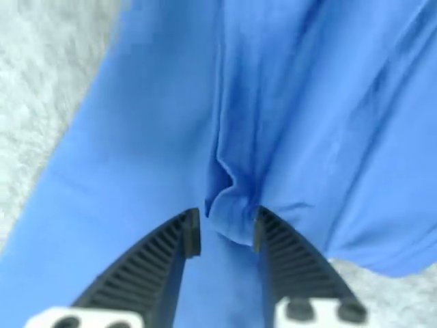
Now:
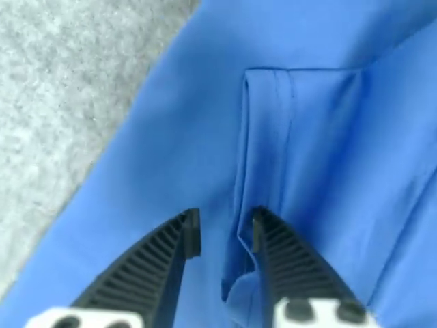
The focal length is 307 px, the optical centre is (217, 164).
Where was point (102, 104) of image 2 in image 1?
[83, 40]
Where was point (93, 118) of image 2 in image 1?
[75, 55]
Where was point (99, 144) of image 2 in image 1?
[84, 81]
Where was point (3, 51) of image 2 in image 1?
out of view
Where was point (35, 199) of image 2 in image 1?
[28, 141]
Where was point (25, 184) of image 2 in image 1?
[17, 126]
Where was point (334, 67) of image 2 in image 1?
out of view
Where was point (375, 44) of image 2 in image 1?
out of view
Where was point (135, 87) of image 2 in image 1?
[114, 20]
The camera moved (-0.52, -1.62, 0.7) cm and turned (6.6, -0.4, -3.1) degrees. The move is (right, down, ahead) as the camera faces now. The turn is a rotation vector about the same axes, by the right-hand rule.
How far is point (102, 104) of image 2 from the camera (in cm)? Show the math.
Match in image 1: (83, 40)
Lens distortion: small
Without the rotation = (83, 40) rotated by (-6.6, 0.4, 3.1) degrees = (96, 73)
Parallax in y = 73 - 104 = -31 px
Pixels from centre = 73 - 164 = -91 px
Depth = (focal length · move down - pixels from centre · move ahead) / parallax = (307 · (-1.62) - (-91) · 0.7) / (-31) = (-497.34 - (-63.7)) / (-31) = -433.64 / (-31) = 14.0 cm
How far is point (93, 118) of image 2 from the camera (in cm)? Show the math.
Match in image 1: (75, 55)
Lens distortion: small
Without the rotation = (75, 55) rotated by (-6.6, 0.4, 3.1) degrees = (87, 87)
Parallax in y = 87 - 118 = -31 px
Pixels from centre = 87 - 164 = -77 px
Depth = (focal length · move down - pixels from centre · move ahead) / parallax = (307 · (-1.62) - (-77) · 0.7) / (-31) = (-497.34 - (-53.9)) / (-31) = -443.44 / (-31) = 14.3 cm
